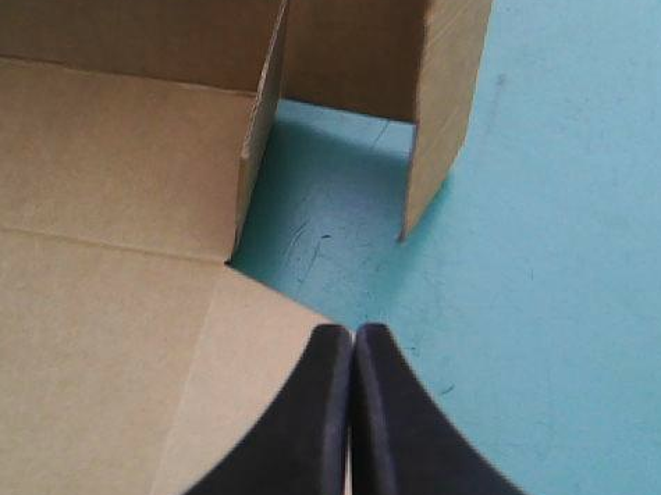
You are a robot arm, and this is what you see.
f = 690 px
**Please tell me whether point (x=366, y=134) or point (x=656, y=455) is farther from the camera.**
The more distant is point (x=366, y=134).

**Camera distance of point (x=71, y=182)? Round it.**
Somewhere near 35 cm.

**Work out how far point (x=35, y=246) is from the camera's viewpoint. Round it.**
Approximately 33 cm.

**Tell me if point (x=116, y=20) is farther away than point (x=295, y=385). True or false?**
true

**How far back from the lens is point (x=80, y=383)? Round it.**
Somewhere near 31 cm.

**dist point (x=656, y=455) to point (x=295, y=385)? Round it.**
approx 26 cm

